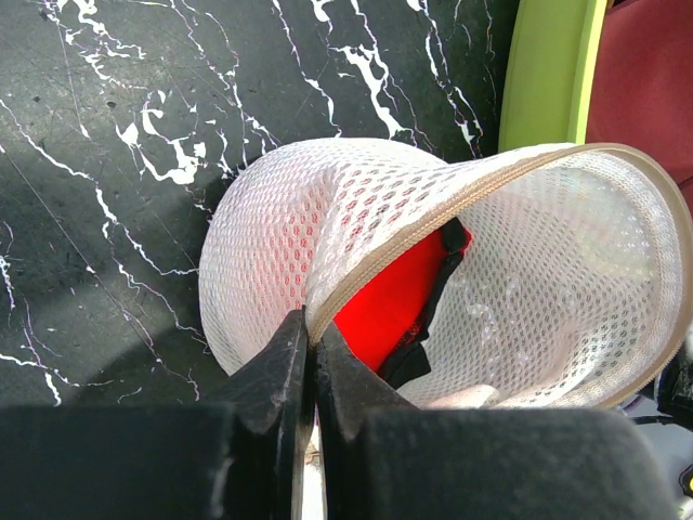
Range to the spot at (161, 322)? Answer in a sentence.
The spot at (161, 322) appears at a camera distance of 0.24 meters.
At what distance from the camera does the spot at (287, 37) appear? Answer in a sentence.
The depth of the spot at (287, 37) is 0.25 meters.
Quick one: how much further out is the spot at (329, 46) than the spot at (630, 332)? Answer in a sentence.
The depth of the spot at (329, 46) exceeds that of the spot at (630, 332) by 0.08 meters.
